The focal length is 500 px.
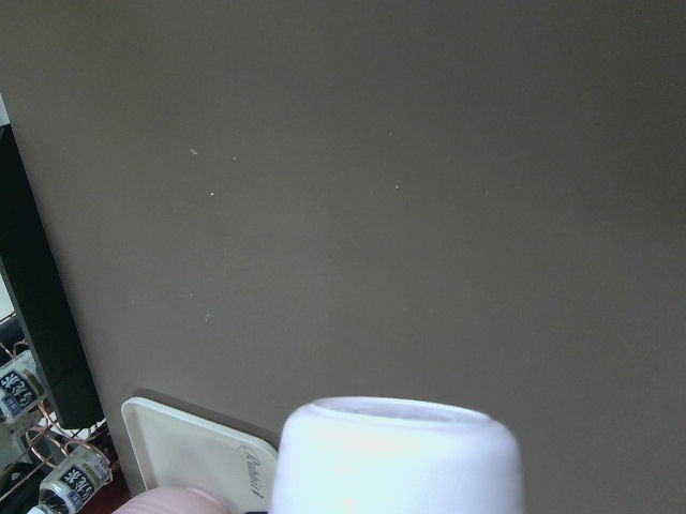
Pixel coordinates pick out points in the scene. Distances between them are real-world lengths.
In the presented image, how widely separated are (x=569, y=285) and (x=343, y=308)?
6.78 inches

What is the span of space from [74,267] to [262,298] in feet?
0.747

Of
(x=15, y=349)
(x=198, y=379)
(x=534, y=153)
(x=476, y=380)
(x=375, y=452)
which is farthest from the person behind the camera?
(x=15, y=349)

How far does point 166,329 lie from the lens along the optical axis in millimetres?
516

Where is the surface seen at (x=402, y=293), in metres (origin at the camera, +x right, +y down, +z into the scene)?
(0.045, 0.026, 0.383)

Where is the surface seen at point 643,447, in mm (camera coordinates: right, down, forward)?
(222, 139, 367)

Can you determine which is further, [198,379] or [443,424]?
[198,379]

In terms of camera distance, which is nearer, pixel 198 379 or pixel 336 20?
pixel 336 20

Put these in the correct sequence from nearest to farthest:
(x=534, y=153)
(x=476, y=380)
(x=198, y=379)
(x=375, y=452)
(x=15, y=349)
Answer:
1. (x=375, y=452)
2. (x=534, y=153)
3. (x=476, y=380)
4. (x=198, y=379)
5. (x=15, y=349)

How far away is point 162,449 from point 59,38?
1.575ft

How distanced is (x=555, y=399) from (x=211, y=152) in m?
0.324

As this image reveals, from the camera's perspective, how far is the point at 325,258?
394 mm

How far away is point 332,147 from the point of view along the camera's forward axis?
0.345 meters

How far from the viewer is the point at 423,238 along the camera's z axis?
1.156 ft

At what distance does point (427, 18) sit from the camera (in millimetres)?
283

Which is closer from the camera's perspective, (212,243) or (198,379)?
(212,243)

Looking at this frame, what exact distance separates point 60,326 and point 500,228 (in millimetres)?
495

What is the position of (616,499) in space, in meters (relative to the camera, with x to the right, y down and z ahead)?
(0.221, 0.194, 0.400)

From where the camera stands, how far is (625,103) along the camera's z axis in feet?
0.876

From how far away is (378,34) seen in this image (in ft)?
0.976

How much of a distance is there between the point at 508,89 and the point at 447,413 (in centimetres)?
23.4

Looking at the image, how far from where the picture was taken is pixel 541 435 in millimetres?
397

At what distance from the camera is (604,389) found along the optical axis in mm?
356
